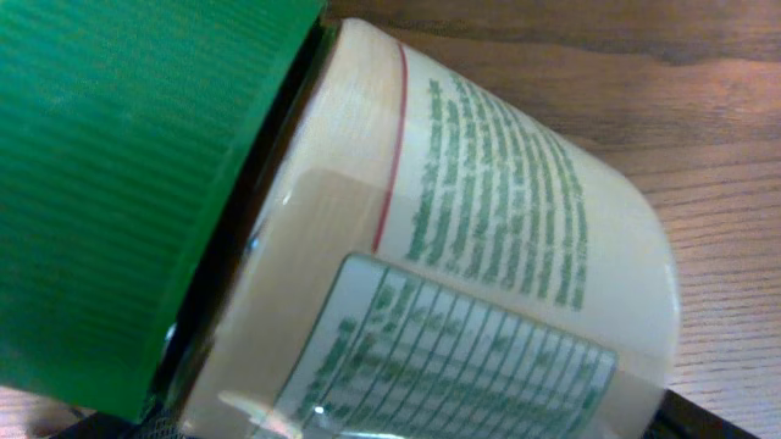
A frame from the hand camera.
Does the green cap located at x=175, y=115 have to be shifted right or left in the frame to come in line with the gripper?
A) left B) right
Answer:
B
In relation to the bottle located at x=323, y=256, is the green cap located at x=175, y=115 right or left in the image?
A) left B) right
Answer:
A
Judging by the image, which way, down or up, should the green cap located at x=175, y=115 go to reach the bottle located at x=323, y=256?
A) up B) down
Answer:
B
